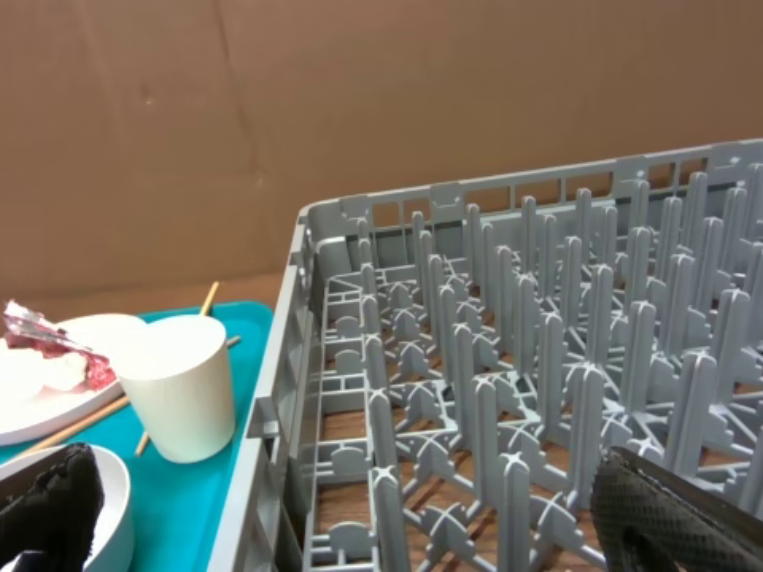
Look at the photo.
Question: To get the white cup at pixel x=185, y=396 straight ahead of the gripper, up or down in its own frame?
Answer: down

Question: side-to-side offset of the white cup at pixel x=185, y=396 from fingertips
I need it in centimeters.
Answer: 10.2 left

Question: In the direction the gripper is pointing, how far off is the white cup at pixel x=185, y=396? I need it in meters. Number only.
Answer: 0.195

